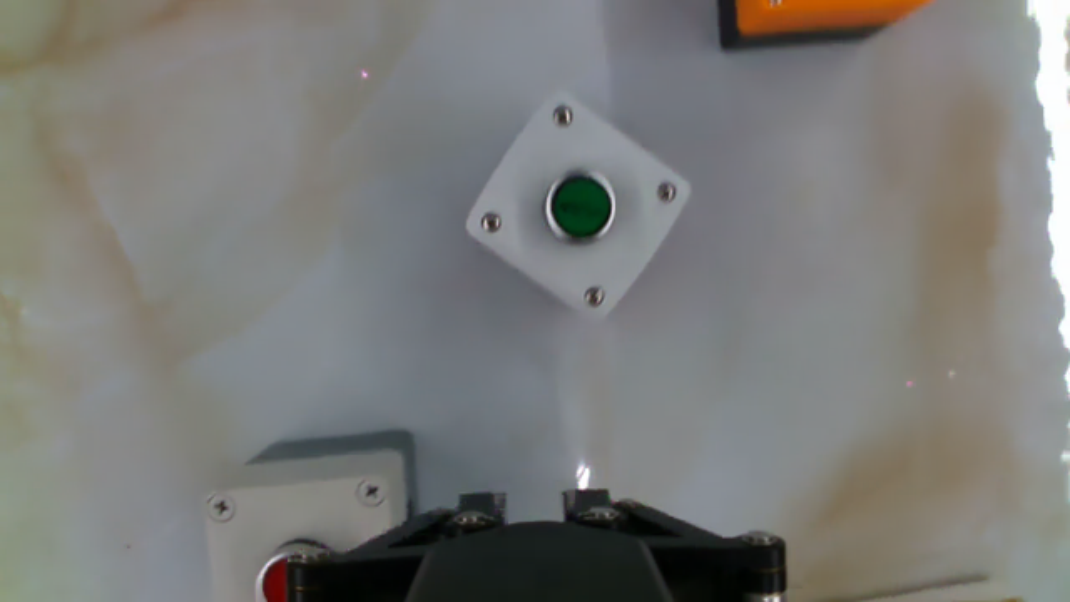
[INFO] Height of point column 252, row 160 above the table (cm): 0.0
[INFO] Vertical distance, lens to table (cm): 38.8
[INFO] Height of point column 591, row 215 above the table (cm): 8.5
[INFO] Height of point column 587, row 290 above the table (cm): 7.2
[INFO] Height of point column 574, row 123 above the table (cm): 7.3
